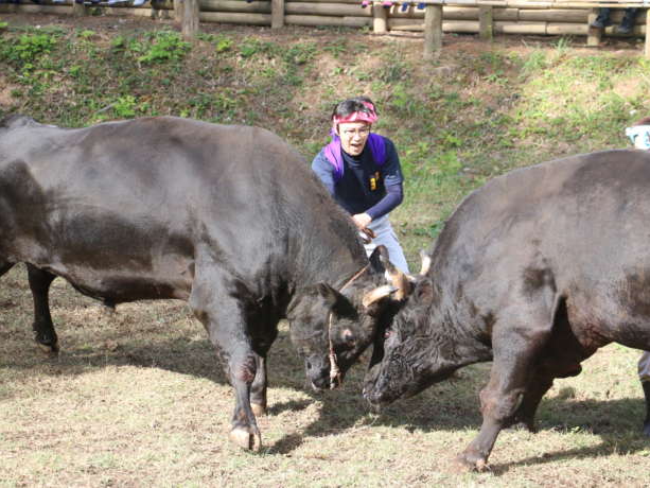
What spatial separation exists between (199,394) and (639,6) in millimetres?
10099

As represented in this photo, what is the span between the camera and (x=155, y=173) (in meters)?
6.32

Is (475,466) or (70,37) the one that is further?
(70,37)

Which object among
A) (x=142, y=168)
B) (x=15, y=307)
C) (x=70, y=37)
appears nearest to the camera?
(x=142, y=168)

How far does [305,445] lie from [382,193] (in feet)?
7.27

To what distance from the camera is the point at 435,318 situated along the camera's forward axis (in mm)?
5860

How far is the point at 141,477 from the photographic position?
16.7ft

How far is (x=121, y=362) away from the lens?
7.37 m

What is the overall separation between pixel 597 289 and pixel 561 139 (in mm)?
8845

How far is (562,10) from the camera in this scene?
15736 millimetres

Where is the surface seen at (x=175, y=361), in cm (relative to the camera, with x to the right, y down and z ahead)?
(-120, 94, 745)

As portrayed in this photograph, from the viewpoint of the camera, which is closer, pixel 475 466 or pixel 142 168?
pixel 475 466

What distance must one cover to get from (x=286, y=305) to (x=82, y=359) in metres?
2.18

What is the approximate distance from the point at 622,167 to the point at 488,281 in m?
0.99

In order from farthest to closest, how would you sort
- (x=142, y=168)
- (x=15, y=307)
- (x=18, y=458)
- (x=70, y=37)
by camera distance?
(x=70, y=37)
(x=15, y=307)
(x=142, y=168)
(x=18, y=458)

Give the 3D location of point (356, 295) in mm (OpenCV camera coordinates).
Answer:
(204, 330, 5995)

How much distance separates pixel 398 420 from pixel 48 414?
2.35m

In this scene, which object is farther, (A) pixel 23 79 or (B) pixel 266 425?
(A) pixel 23 79

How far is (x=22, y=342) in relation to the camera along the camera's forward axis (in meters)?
7.65

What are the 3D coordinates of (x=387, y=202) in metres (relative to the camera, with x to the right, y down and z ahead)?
(0.46, -0.31, 6.91)

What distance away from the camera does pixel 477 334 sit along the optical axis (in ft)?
18.6

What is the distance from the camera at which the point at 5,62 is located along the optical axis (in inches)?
612

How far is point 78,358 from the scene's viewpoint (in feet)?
24.5
